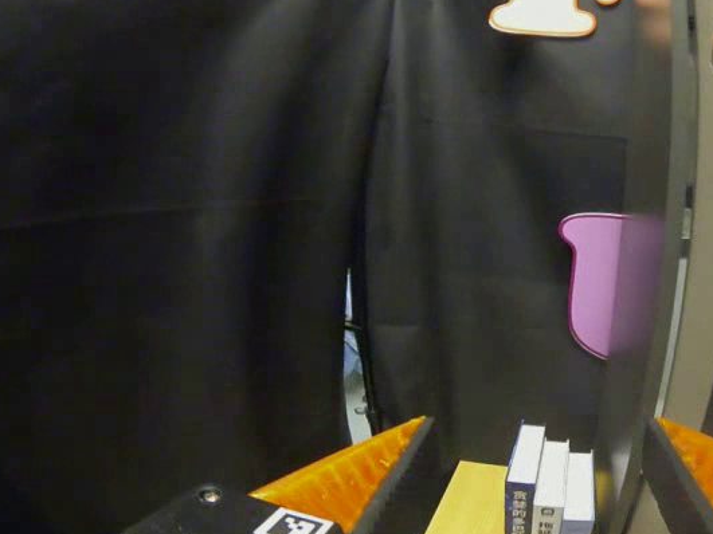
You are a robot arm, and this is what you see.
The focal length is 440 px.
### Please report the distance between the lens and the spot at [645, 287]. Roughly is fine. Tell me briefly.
0.32 m.

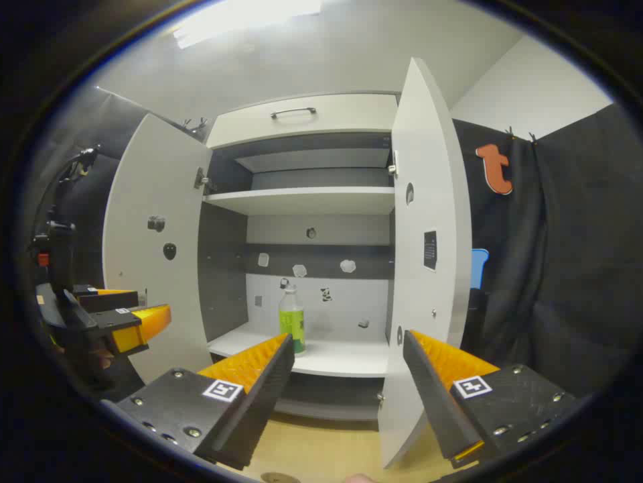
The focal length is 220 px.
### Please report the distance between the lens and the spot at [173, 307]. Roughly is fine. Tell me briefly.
0.37 m.

